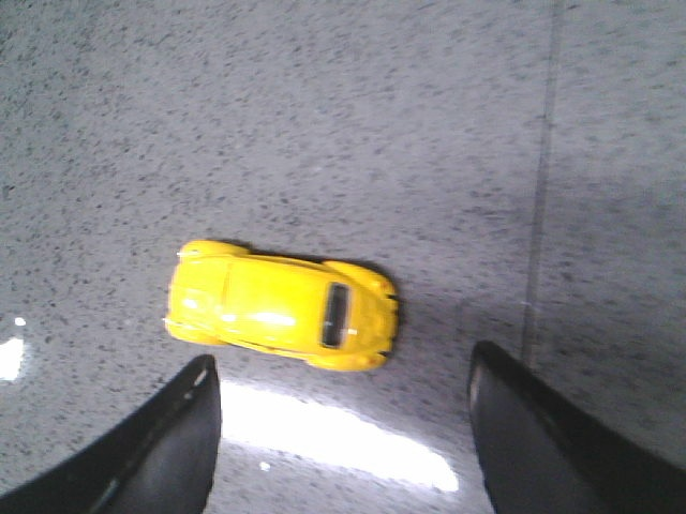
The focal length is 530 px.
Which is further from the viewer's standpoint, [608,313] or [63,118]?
[63,118]

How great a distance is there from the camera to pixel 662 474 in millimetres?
66

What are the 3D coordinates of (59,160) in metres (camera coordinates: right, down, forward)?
(-0.155, -0.047, 0.295)

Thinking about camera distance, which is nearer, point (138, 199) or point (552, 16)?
point (552, 16)

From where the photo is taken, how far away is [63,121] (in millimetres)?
300

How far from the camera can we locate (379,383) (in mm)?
237

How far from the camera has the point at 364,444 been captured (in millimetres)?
233

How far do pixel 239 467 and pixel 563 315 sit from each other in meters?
0.159

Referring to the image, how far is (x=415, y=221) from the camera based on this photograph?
9.76 inches

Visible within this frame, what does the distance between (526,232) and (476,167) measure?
0.038 m

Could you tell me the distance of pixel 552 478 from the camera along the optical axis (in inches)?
2.94

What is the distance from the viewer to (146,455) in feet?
0.249

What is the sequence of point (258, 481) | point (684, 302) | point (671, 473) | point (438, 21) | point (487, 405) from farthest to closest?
point (438, 21)
point (258, 481)
point (684, 302)
point (487, 405)
point (671, 473)

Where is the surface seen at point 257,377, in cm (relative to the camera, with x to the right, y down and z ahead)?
(-3.9, 6.3, 25.0)

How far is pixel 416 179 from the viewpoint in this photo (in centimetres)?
25.1

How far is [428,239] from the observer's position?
0.245 metres

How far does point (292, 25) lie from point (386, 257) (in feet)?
0.448

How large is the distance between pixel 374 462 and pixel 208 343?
0.091m

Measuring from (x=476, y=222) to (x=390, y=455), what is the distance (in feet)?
0.361

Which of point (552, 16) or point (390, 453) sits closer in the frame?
point (390, 453)

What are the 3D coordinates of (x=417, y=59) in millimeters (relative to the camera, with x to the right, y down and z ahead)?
(39, -92, 264)

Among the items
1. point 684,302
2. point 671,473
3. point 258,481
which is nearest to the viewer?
point 671,473

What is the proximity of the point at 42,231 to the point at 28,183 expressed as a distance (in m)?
0.031
